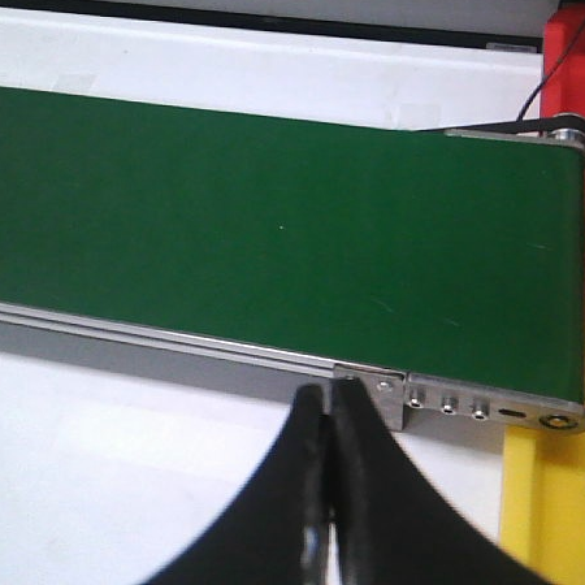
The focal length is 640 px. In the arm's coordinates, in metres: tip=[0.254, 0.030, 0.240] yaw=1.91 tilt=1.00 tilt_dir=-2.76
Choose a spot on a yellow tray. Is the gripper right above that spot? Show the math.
Yellow tray: at (560, 529)
Spot straight below the gripper: below the picture
Gap right in the picture ≈ 0.092 m
Gap up in the picture ≈ 0.036 m
Picture right, in the arm's axes = (cos(yaw), sin(yaw)) = (cos(1.91), sin(1.91)) = (-0.333, 0.943)
Picture up, in the arm's axes = (-sin(yaw), cos(yaw)) = (-0.943, -0.333)
Move = gap right * picture right + gap up * picture up = 0.092 * (-0.333, 0.943) + 0.036 * (-0.943, -0.333) = (-0.065, 0.075) m
Target = tip + move = (0.254, 0.030) + (-0.065, 0.075) = (0.189, 0.105) m
Length of the move = sqrt((-0.065)^2 + 0.075^2) = 0.099 m
Lined up (within 0.02 m)? 0.099 >= 0.02, so no
